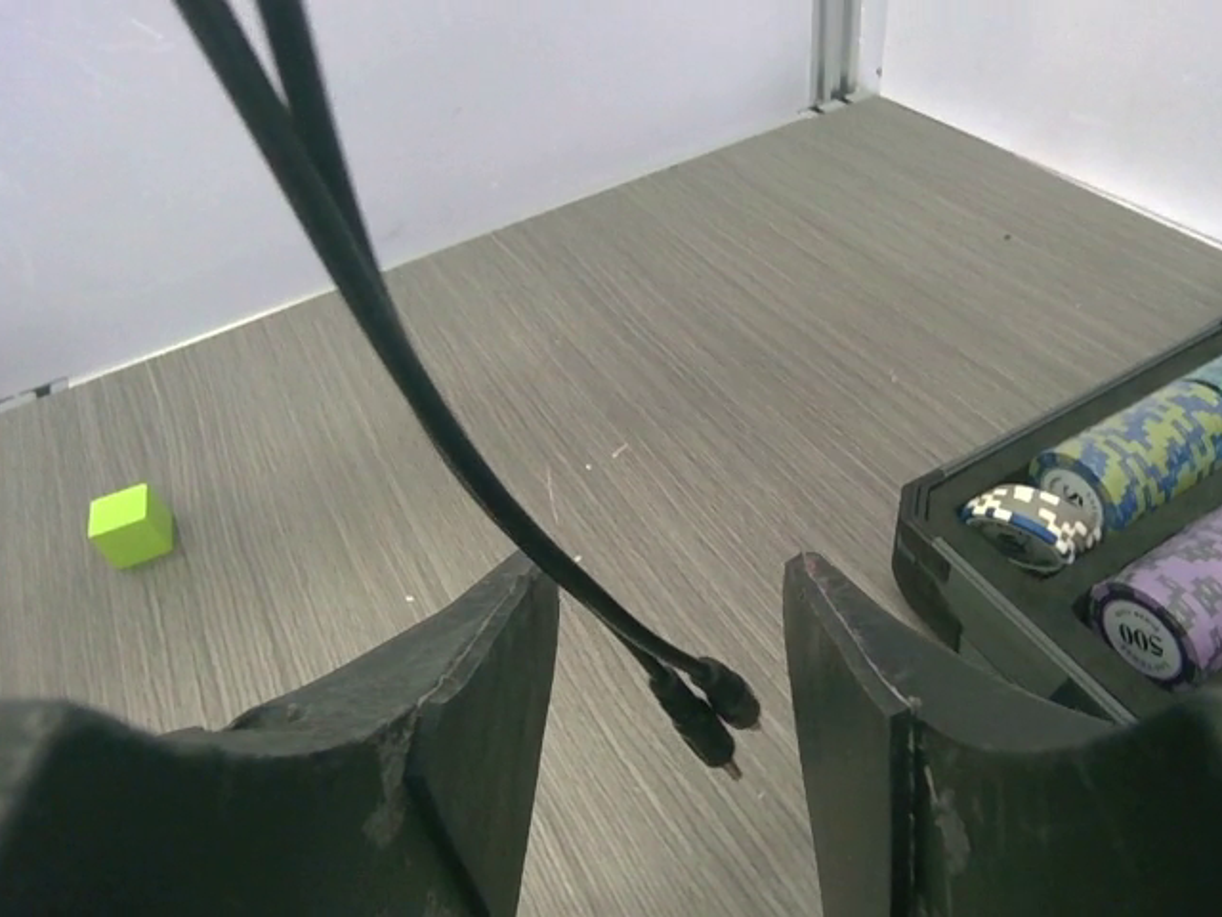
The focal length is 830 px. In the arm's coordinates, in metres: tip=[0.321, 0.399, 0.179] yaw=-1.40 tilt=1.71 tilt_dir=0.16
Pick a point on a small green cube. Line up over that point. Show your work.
Small green cube: pixel (134, 524)
Spot straight below the gripper: (704, 907)
Error right in the image ≈ -0.251 m
Error up in the image ≈ 0.157 m
Image right, in the arm's axes = (cos(yaw), sin(yaw)) = (cos(-1.40), sin(-1.40)) = (0.170, -0.985)
Image up, in the arm's axes = (-sin(yaw), cos(yaw)) = (0.985, 0.170)
Move = error right · image right + error up · image up = -0.251 · (0.170, -0.985) + 0.157 · (0.985, 0.170) = (0.112, 0.274) m
Goal = tip + move = (0.321, 0.399) + (0.112, 0.274) = (0.433, 0.673) m
Length of the move = √(0.112² + 0.274²) = 0.296 m
Lined up to begin with (within 0.02 m)? 0.296 ≥ 0.02, so no
